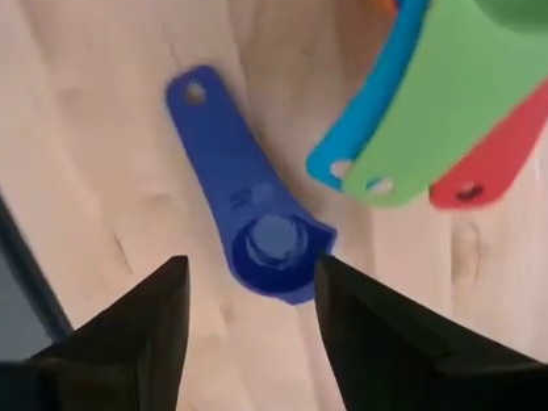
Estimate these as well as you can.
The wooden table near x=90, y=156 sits twenty-one centimetres from the camera.
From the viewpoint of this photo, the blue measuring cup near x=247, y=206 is twenty-one centimetres away.
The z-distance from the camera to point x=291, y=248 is twenty-four centimetres.
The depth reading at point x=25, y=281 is twenty-five centimetres.
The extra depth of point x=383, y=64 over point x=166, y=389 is six centimetres.
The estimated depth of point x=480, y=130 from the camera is fifteen centimetres.
